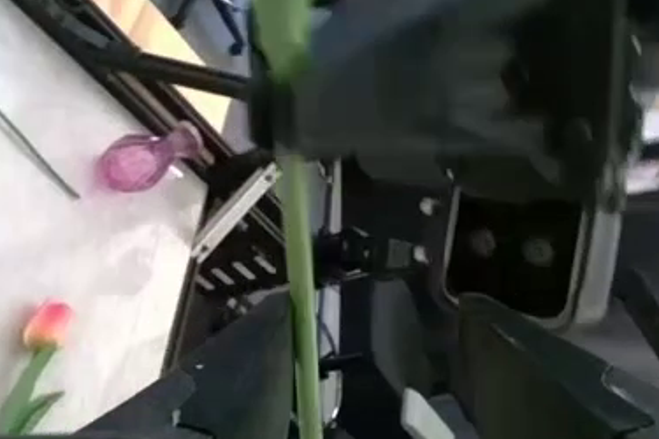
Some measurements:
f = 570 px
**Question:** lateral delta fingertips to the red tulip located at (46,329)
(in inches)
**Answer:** Left 9 in.

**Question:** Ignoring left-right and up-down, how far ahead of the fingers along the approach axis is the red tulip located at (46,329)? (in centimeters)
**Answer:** 31 cm.

